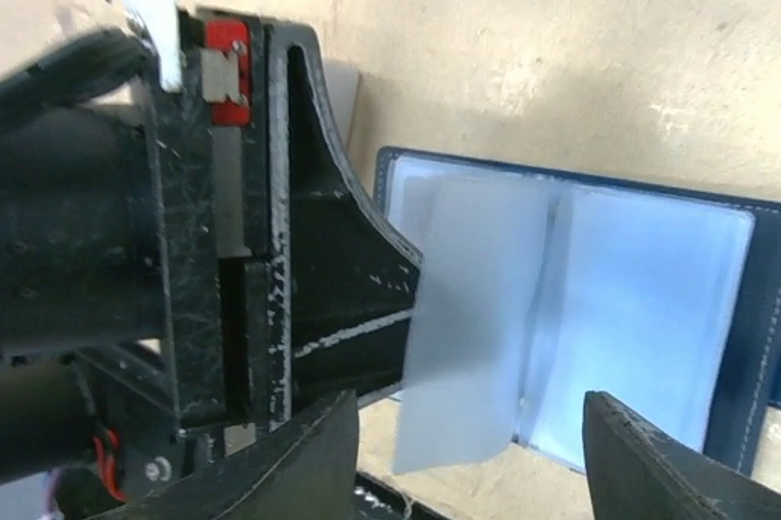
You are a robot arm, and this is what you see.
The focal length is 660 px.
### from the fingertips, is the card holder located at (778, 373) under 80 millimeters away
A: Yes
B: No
B

